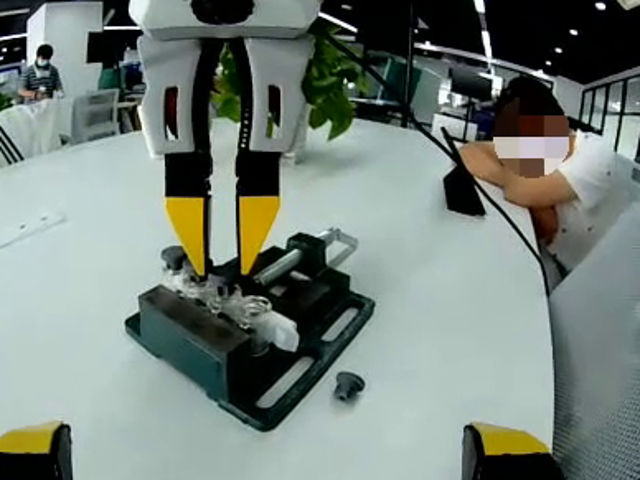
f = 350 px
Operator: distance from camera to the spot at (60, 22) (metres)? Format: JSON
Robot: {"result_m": 3.21}
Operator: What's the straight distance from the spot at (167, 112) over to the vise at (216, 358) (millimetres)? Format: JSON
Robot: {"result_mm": 130}
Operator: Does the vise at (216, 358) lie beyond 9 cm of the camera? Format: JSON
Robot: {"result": true}
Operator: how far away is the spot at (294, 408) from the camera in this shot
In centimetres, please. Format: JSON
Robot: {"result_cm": 19}
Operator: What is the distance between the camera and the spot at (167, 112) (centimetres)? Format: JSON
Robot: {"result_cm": 15}
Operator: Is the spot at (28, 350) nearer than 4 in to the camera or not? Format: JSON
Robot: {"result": false}
